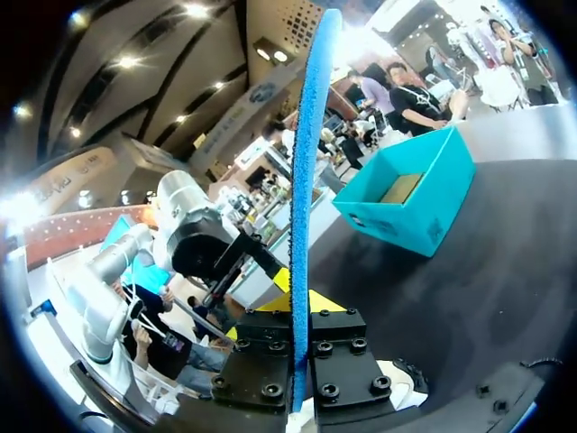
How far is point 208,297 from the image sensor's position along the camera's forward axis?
235 mm

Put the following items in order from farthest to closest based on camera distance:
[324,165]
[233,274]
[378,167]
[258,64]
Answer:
[258,64] > [324,165] > [378,167] > [233,274]

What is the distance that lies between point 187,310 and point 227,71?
6.635 meters

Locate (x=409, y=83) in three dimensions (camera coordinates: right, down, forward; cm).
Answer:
(104.7, -134.0, 124.4)

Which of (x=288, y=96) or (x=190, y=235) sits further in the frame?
(x=288, y=96)

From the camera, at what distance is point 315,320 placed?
7.6cm

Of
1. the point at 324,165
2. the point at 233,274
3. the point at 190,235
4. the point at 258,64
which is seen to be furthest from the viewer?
the point at 258,64

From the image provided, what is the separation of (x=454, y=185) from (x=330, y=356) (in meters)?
0.434

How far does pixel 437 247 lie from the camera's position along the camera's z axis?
1.037 feet

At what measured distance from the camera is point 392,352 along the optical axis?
9.16 inches

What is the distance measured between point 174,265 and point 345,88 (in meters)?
6.525

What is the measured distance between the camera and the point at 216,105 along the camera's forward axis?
541.9 cm

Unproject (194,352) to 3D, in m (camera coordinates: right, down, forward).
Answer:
(-0.712, 0.865, 0.886)

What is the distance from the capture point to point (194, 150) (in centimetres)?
618.5

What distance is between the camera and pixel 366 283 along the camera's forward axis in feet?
1.387

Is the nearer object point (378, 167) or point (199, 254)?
point (199, 254)

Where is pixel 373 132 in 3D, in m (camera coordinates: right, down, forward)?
(1.811, -2.254, 4.149)

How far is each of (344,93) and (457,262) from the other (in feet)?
20.887

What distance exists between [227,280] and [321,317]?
20.4 centimetres

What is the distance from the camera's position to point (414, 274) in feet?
1.073

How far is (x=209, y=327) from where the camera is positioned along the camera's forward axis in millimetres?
1275

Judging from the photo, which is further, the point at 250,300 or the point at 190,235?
the point at 250,300

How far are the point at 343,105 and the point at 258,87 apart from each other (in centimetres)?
308.0
